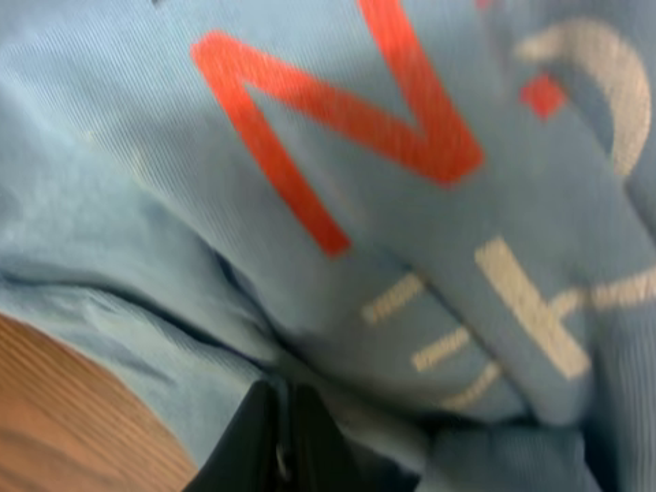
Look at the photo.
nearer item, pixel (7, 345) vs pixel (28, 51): pixel (28, 51)
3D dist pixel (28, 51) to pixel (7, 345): 4.1 inches
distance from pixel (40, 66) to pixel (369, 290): 4.0 inches
